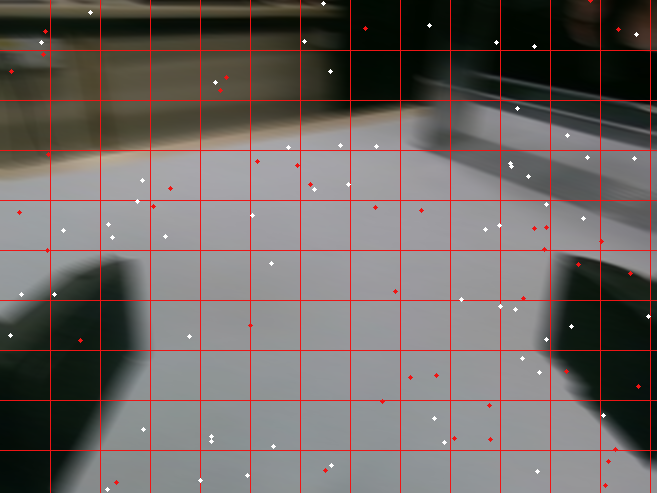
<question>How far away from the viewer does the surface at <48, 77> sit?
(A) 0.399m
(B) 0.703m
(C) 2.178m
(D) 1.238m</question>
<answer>(D) 1.238m</answer>
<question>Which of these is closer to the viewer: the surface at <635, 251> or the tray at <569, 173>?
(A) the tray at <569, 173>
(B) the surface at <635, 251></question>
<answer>(B) the surface at <635, 251></answer>
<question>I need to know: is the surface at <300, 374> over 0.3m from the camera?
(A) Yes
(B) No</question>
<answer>(B) No</answer>
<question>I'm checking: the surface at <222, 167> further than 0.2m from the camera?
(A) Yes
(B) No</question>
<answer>(A) Yes</answer>
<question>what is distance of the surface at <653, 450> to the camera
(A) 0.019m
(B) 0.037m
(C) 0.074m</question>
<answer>(C) 0.074m</answer>
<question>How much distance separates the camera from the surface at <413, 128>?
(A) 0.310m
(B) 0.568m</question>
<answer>(B) 0.568m</answer>
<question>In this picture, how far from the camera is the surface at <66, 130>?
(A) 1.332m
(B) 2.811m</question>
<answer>(A) 1.332m</answer>
